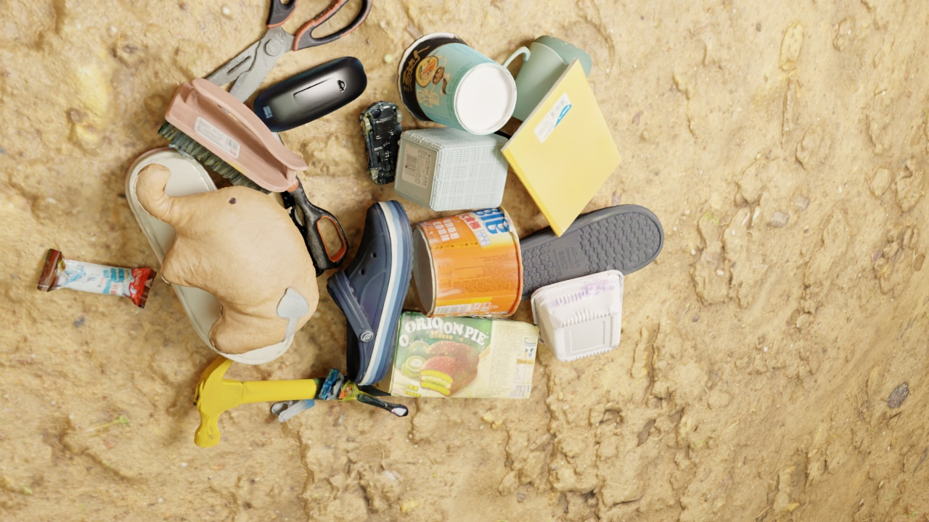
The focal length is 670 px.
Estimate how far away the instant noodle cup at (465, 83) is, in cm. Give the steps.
Opposite edges: (398, 83), (515, 83)
Actual size across the view ≈ 13.5 cm
Size in the image = 515 - 398 = 117 px
Depth = focal length × actual size / size in the image = 670 × 13.5 / 117 = 77.3 cm
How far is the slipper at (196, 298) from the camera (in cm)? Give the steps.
Opposite edges: (134, 161), (283, 354)
Actual size across the view ≈ 27.2 cm
Size in the image = √((283 - 134)² + (354 - 161)²) = 244 px
Depth = focal length × actual size / size in the image = 670 × 27.2 / 244 = 74.7 cm
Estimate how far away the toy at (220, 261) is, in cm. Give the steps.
Opposite edges: (147, 165), (277, 345)
Actual size across the view ≈ 22.8 cm
Size in the image = √((277 - 147)² + (345 - 165)²) = 222 px
Depth = focal length × actual size / size in the image = 670 × 22.8 / 222 = 68.8 cm
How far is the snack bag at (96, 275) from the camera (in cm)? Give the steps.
Opposite edges: (42, 269), (149, 290)
Actual size across the view ≈ 11.6 cm
Size in the image = √((149 - 42)² + (290 - 269)²) = 109 px
Depth = focal length × actual size / size in the image = 670 × 11.6 / 109 = 71.3 cm
